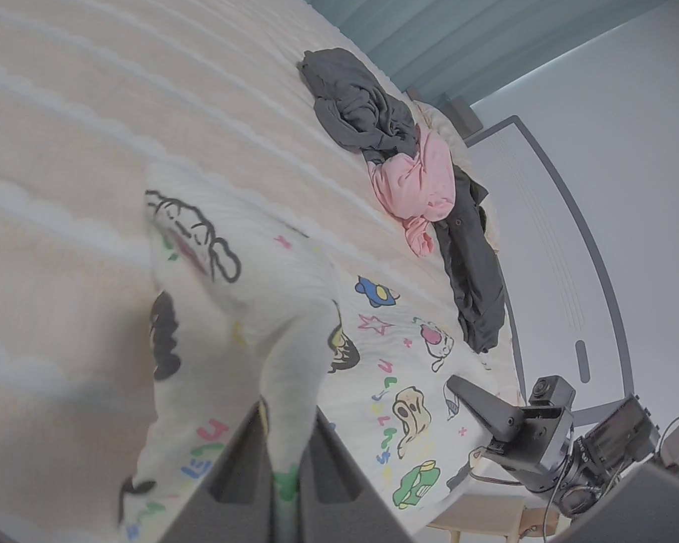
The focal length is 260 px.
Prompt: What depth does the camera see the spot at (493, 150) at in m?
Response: 1.275 m

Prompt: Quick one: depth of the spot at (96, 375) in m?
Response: 0.081 m

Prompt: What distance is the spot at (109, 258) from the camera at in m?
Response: 0.101 m

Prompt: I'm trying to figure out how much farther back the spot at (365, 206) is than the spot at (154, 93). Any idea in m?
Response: 0.185 m

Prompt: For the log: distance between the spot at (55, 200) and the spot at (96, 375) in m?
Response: 0.097 m

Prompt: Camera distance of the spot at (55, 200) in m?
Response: 0.082 m

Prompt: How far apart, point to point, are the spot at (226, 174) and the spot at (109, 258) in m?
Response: 0.110 m

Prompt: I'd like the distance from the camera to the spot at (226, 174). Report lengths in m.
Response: 0.180 m

